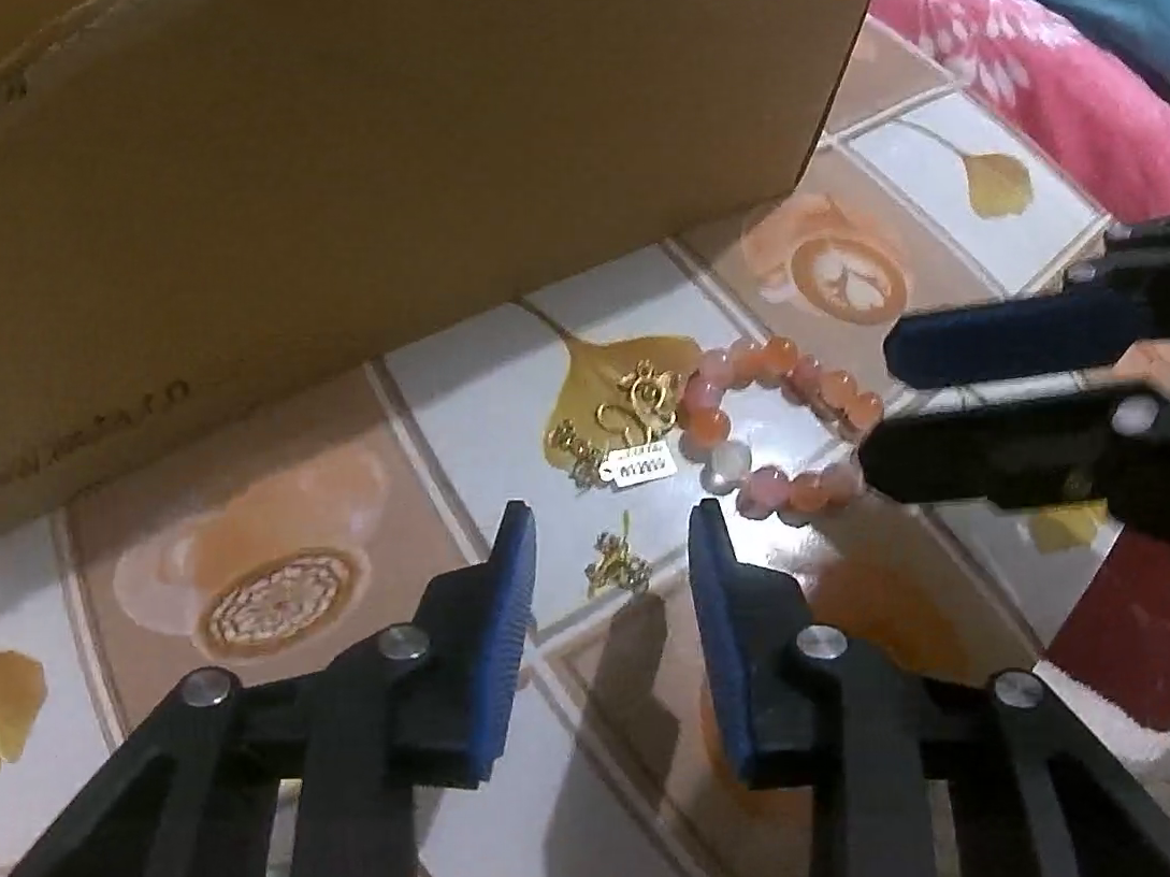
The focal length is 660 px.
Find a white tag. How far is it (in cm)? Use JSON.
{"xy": [640, 464], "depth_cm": 15.4}
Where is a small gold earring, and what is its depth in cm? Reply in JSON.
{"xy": [618, 570], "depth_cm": 13.8}
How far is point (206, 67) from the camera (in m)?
0.080
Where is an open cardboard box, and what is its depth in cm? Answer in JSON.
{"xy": [395, 105], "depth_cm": 10.8}
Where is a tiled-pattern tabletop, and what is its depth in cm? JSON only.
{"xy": [266, 492], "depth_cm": 13.6}
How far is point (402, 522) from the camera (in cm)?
13.8
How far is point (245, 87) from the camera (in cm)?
8.7
